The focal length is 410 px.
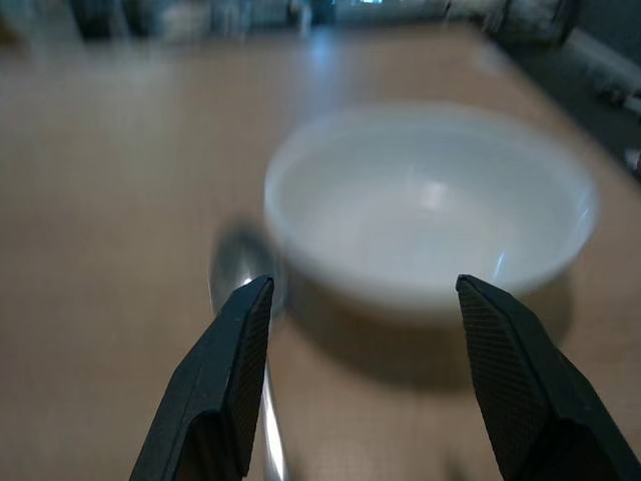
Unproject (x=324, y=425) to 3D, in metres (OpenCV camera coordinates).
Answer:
(0.001, 0.077, 0.165)

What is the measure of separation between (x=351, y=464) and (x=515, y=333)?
103 mm

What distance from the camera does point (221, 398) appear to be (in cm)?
6.7

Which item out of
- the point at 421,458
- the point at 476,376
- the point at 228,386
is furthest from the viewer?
the point at 421,458

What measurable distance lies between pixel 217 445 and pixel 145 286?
0.176 meters

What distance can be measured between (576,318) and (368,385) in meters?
0.113

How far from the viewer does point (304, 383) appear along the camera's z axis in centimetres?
17.7

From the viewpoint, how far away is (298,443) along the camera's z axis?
16.0 cm

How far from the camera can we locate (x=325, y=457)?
15.6 centimetres

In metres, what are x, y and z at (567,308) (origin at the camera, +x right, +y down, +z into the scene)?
(0.126, 0.037, 0.206)

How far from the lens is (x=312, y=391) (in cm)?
17.5

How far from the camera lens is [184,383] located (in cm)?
7.0

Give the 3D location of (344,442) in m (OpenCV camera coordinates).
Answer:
(0.009, 0.082, 0.160)

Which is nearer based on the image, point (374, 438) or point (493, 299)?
point (493, 299)

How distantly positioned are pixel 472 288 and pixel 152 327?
0.163 m

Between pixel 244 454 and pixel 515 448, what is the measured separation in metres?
0.050

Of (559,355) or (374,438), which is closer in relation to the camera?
(559,355)

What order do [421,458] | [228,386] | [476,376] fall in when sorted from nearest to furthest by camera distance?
[228,386]
[476,376]
[421,458]

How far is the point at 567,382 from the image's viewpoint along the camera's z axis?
71 mm

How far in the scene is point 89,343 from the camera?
19.8cm

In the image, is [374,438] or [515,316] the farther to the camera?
[374,438]

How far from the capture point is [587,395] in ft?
0.227
